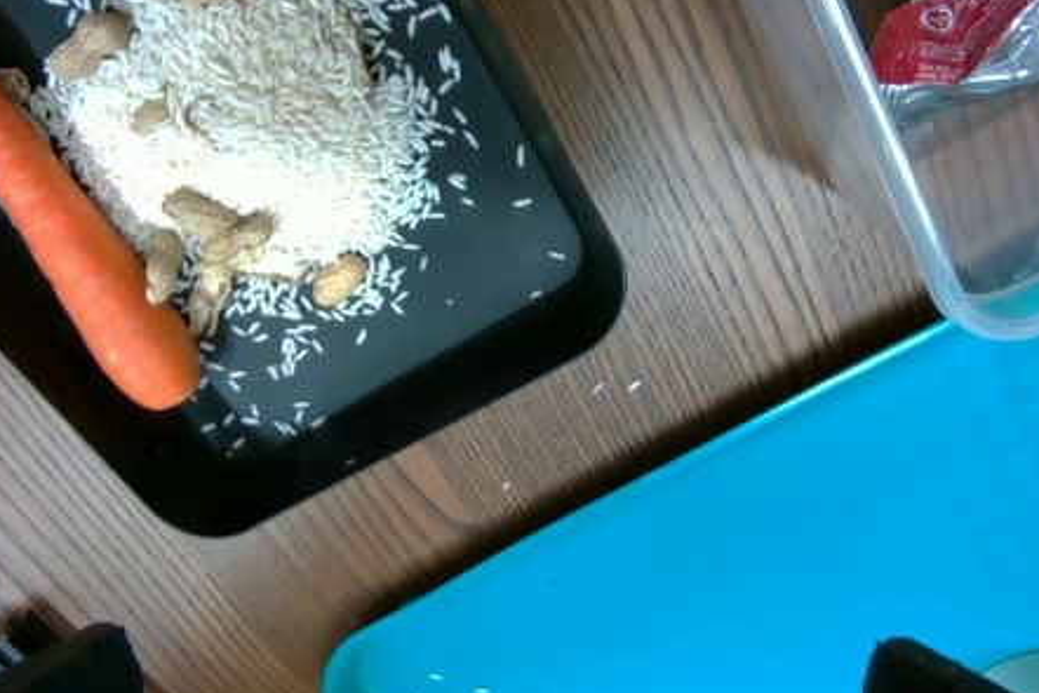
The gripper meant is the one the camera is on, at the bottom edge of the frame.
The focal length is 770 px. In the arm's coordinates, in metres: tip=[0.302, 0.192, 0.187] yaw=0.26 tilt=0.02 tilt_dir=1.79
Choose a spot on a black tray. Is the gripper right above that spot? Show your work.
Black tray: pixel (445, 355)
Spot straight below the gripper: (501, 258)
Offset right in the picture ≈ -0.020 m
Offset up in the picture ≈ -0.038 m
Picture right, in the arm's axes = (cos(yaw), sin(yaw)) = (cos(0.26), sin(0.26)) = (0.966, 0.257)
Picture up, in the arm's axes = (-sin(yaw), cos(yaw)) = (-0.257, 0.966)
Move = offset right × picture right + offset up × picture up = -0.020 × (0.966, 0.257) + (-0.038) × (-0.257, 0.966) = (-0.010, -0.042) m
Goal = tip + move = (0.302, 0.192) + (-0.010, -0.042) = (0.292, 0.150) m
Distance to move = √((-0.010)² + (-0.042)²) = 0.043 m
Lined up (within 0.02 m)? 0.043 ≥ 0.02, so no
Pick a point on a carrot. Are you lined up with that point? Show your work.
Carrot: pixel (132, 332)
Spot straight below the gripper: (501, 258)
Offset right in the picture ≈ -0.123 m
Offset up in the picture ≈ -0.020 m
Picture right, in the arm's axes = (cos(yaw), sin(yaw)) = (cos(0.26), sin(0.26)) = (0.966, 0.257)
Picture up, in the arm's axes = (-sin(yaw), cos(yaw)) = (-0.257, 0.966)
Move = offset right × picture right + offset up × picture up = -0.123 × (0.966, 0.257) + (-0.020) × (-0.257, 0.966) = (-0.114, -0.051) m
Goal = tip + move = (0.302, 0.192) + (-0.114, -0.051) = (0.188, 0.141) m
Distance to move = √((-0.114)² + (-0.051)²) = 0.125 m
Lined up (within 0.02 m)? 0.125 ≥ 0.02, so no
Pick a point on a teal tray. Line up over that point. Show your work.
Teal tray: pixel (983, 501)
Spot straight below the gripper: (501, 258)
Offset right in the picture ≈ 0.198 m
Offset up in the picture ≈ -0.099 m
Picture right, in the arm's axes = (cos(yaw), sin(yaw)) = (cos(0.26), sin(0.26)) = (0.966, 0.257)
Picture up, in the arm's axes = (-sin(yaw), cos(yaw)) = (-0.257, 0.966)
Move = offset right × picture right + offset up × picture up = 0.198 × (0.966, 0.257) + (-0.099) × (-0.257, 0.966) = (0.217, -0.045) m
Goal = tip + move = (0.302, 0.192) + (0.217, -0.045) = (0.519, 0.147) m
Distance to move = √(0.217² + (-0.045)²) = 0.222 m
Lined up to begin with (within 0.02 m)? 0.222 ≥ 0.02, so no
